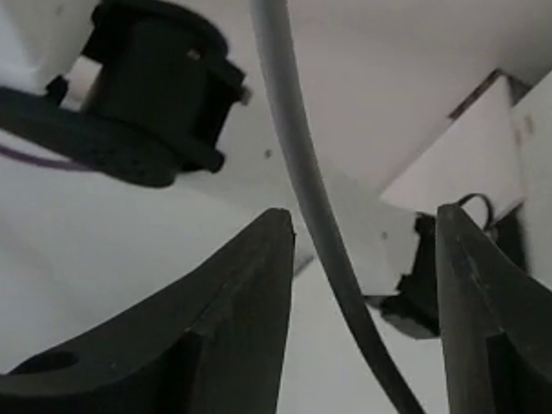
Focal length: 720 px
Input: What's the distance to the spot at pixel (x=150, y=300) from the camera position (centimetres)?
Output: 10.1 cm, roughly.
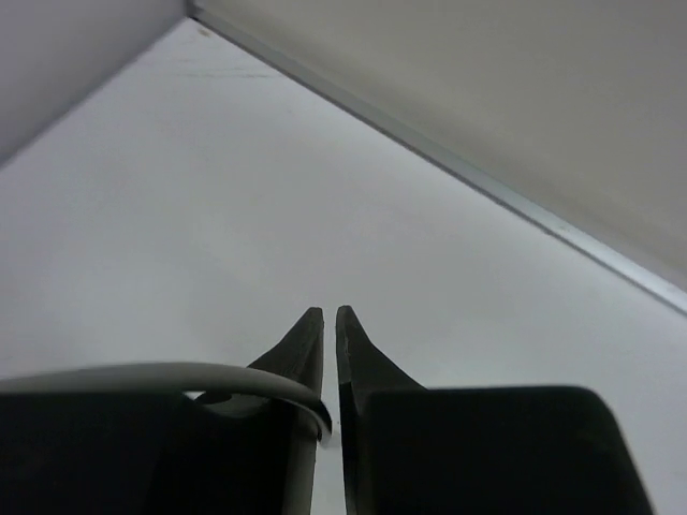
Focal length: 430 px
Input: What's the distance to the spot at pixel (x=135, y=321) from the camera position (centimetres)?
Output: 51.4 cm, roughly.
